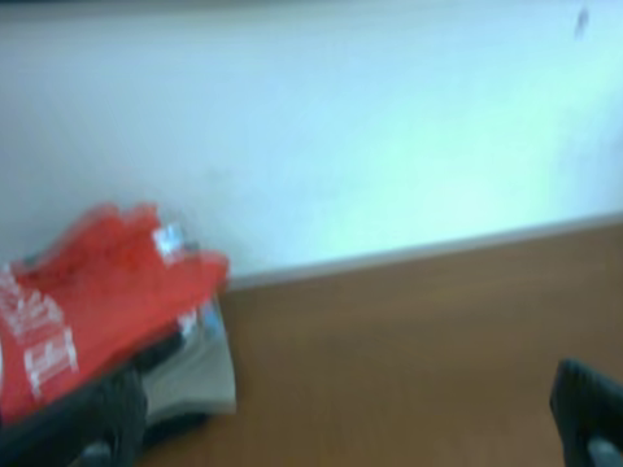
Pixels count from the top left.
1. Tell me the distance from the camera to point (x=287, y=57).
Roughly 52.9 cm.
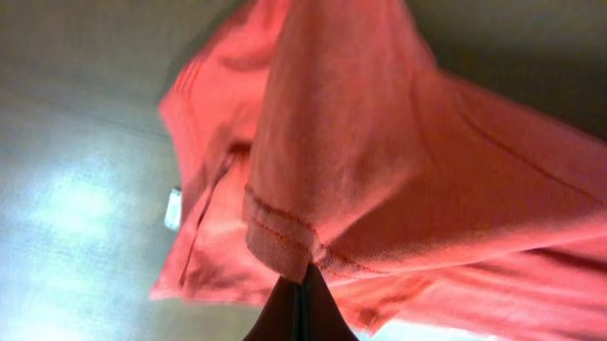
2. Tell me the distance from the camera to point (x=383, y=151).
Roughly 22.4 cm.
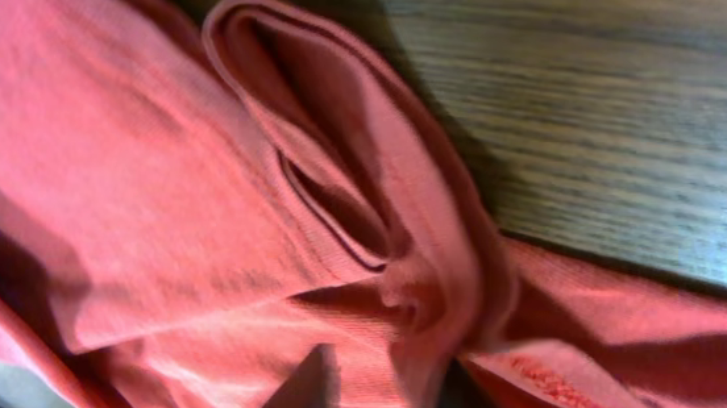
3. Tell me the distance from the camera to point (x=281, y=76).
Roughly 8.1 cm.
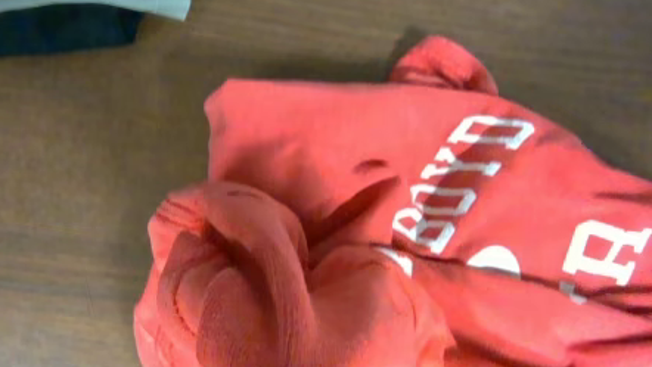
4. Tell me the distance from the camera to point (x=74, y=12).
Roughly 25.6 cm.
